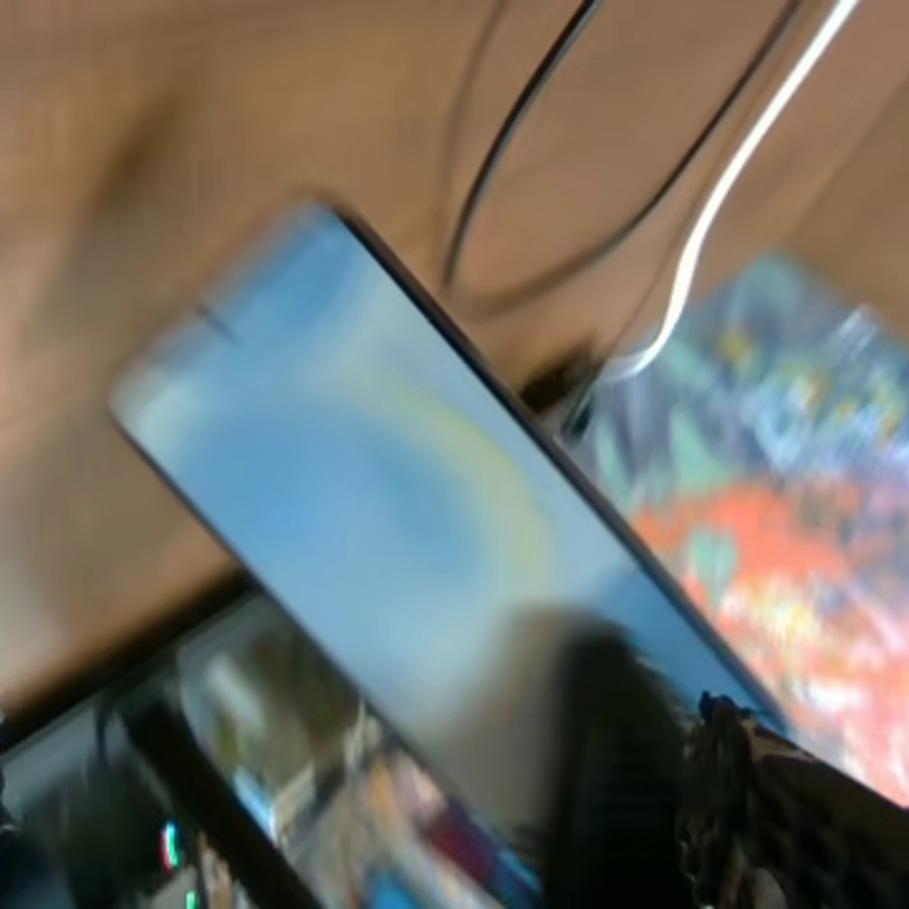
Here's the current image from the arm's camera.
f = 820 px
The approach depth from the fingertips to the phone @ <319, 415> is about 9 cm.
